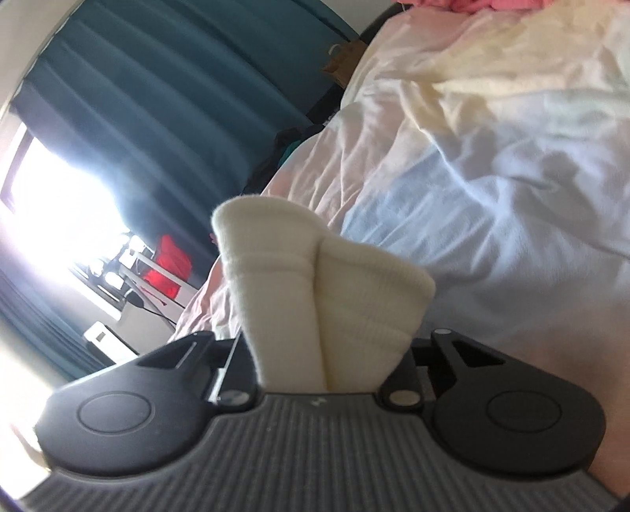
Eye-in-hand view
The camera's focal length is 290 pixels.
- If I drew a straight line from pixel (244, 128) to pixel (270, 86), how long would it be?
A. 0.15 metres
B. 0.08 metres
C. 0.54 metres
D. 0.29 metres
- D. 0.29 metres
- what depth is pixel (169, 390) at
A. 0.05 metres
B. 0.03 metres
- A. 0.05 metres
- quick q: pixel (178, 300) under 0.87 metres from the cam?
A. No
B. Yes
- A. No
- How far does pixel (417, 126) lie from the point of view of this shot?
A. 0.32 metres
B. 0.16 metres
C. 0.08 metres
- A. 0.32 metres
- Which is farther away in this picture, pixel (270, 86) or pixel (556, 301)?
A. pixel (556, 301)
B. pixel (270, 86)
- B. pixel (270, 86)
